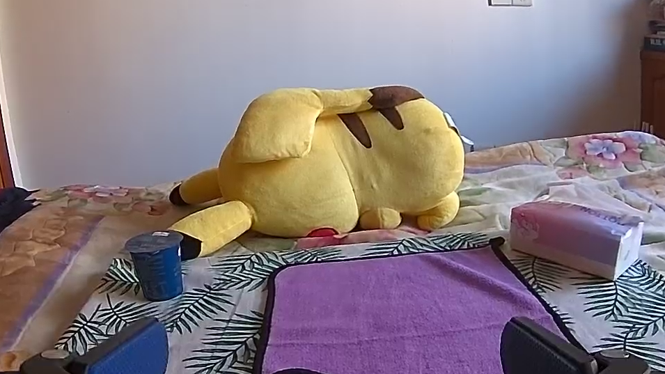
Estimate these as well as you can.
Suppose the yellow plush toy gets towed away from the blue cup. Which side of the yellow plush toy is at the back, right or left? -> left
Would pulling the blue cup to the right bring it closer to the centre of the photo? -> yes
